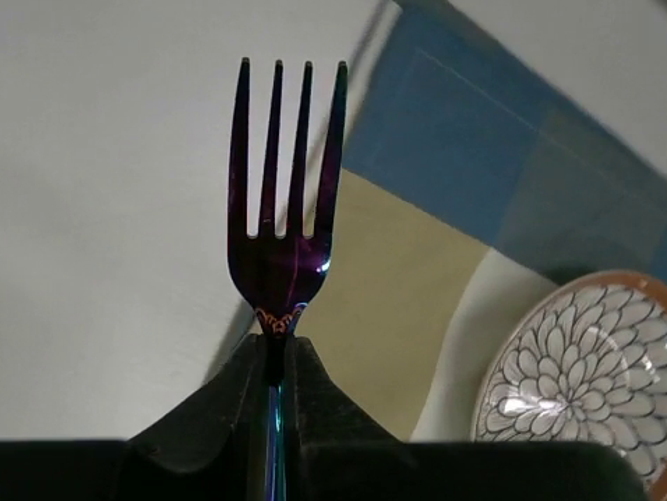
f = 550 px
What's the depth to point (53, 279), in cm? Digits only. -> 27.7
Give the depth of point (466, 182) relative to the camera. [cm] Digits only. -> 35.7
Would you say point (448, 203) sits under 20 centimeters away from the camera? -> no
Need depth of point (412, 110) from the camera. [cm] Digits only. -> 33.9
Depth reading at point (542, 230), in cm? Digits only. -> 38.1
In this picture, how far from the camera is point (134, 341), in cm? Digits only. -> 29.4
Find the depth of point (210, 427). [cm] Digits only. -> 8.1
